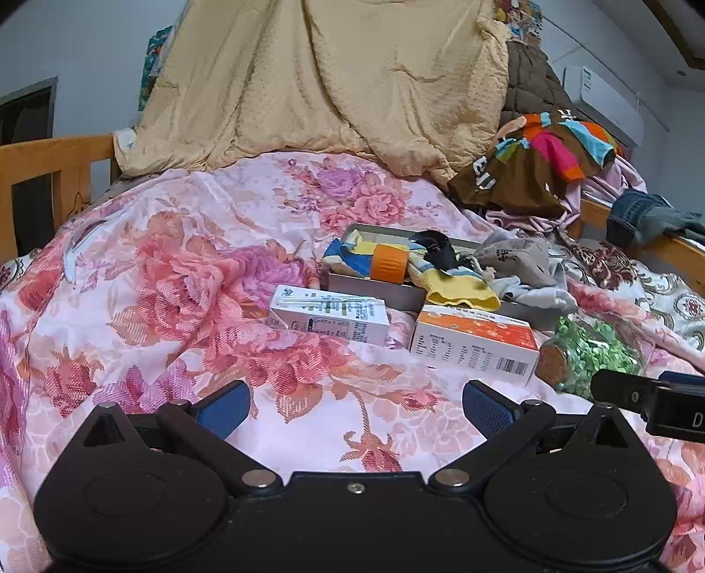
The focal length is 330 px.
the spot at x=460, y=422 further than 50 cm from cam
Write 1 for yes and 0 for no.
0
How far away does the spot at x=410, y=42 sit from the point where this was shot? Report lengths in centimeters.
95.1 cm
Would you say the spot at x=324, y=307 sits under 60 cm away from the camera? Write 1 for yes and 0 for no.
1
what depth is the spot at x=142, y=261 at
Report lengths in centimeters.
23.9 cm
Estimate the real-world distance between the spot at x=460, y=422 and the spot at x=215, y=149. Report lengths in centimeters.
83.5 cm
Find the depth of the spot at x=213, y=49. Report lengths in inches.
32.2 in
